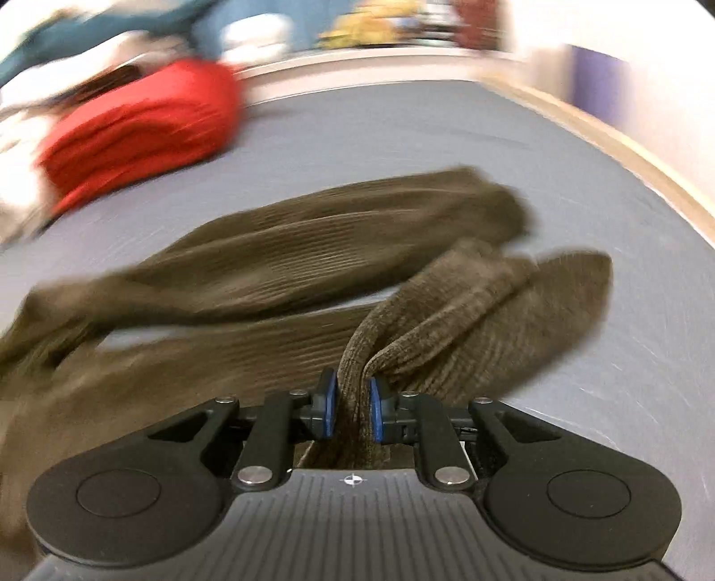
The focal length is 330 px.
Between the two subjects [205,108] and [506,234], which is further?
[205,108]

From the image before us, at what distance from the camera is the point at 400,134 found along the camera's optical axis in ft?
2.06

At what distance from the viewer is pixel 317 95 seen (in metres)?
1.02

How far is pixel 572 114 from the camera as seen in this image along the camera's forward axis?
0.62 m

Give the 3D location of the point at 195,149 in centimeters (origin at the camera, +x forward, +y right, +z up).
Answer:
(68.4, -38.6, 36.5)

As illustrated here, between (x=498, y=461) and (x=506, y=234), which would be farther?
(x=506, y=234)

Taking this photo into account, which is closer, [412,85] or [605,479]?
[605,479]

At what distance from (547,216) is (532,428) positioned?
0.39 metres

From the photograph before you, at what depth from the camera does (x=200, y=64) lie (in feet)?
2.31

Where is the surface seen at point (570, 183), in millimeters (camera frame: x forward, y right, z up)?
(435, 346, 189)

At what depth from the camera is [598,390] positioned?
207 mm

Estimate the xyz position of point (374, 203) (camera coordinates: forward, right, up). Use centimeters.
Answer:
(39.6, 2.3, 11.9)

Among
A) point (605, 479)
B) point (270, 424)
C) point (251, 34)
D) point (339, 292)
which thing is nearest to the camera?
point (605, 479)

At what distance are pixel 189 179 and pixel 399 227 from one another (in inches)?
20.57

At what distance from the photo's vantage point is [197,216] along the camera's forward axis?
48.7 centimetres

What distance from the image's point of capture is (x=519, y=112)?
2.363 ft

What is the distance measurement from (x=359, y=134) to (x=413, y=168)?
0.22 m

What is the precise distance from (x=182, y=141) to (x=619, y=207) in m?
0.89

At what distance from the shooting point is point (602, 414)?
0.633ft

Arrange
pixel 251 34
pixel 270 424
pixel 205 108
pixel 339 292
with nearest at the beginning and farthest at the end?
pixel 270 424, pixel 339 292, pixel 205 108, pixel 251 34

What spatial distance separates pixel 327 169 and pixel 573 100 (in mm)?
920

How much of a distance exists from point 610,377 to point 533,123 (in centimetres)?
70.5

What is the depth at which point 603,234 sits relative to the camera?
0.34 meters
